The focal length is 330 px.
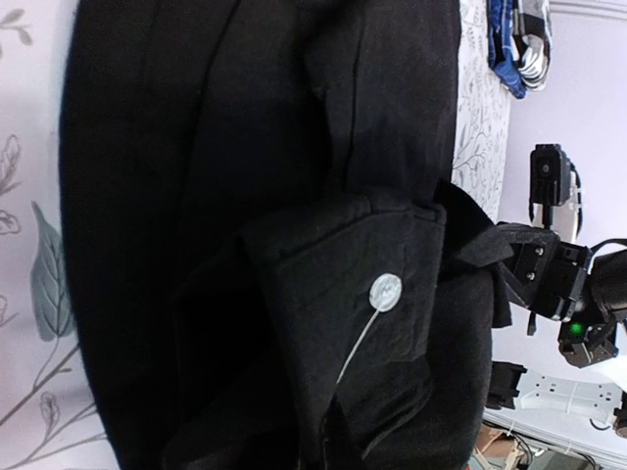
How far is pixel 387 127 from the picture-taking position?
0.144m

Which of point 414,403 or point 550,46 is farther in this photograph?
point 550,46

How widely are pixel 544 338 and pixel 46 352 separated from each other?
0.828 m

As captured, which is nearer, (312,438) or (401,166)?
(312,438)

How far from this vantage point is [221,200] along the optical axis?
9.3 centimetres

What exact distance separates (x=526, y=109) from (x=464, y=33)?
0.447 m

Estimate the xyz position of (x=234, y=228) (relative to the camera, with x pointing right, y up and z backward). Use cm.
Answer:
(-2.3, 0.1, -9.8)

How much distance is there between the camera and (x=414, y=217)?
0.100 m

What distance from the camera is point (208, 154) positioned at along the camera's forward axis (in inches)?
3.39

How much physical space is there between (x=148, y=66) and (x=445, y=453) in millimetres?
176

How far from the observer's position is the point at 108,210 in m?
0.072

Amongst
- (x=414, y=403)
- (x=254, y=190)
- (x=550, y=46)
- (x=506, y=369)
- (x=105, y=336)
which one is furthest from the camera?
(x=506, y=369)

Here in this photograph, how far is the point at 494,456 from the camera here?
3.768 ft

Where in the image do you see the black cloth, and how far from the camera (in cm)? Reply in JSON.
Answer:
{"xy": [246, 147], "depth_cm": 9.4}

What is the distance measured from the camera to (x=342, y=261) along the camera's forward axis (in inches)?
3.08

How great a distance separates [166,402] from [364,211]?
0.091 meters

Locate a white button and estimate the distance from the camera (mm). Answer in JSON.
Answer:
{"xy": [384, 290], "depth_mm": 95}

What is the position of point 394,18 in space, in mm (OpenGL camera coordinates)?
(37, 94, -125)

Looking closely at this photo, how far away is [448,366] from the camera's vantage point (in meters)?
0.135
